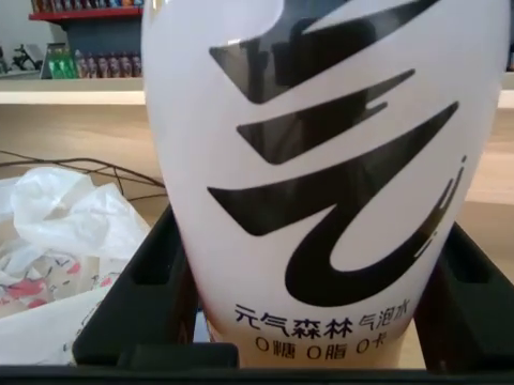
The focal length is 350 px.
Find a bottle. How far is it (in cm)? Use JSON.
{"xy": [314, 244], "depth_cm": 6.4}
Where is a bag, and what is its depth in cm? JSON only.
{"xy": [38, 233], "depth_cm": 33.0}
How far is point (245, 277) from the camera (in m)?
0.07
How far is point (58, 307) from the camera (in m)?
0.28
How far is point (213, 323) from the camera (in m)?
0.09
